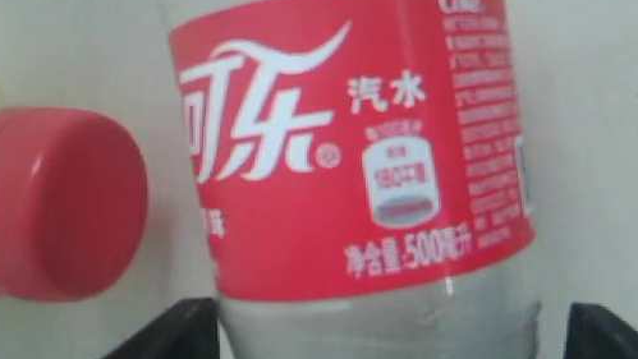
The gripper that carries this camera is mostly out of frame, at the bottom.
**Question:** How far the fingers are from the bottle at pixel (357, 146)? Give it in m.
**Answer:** Roughly 0.050m

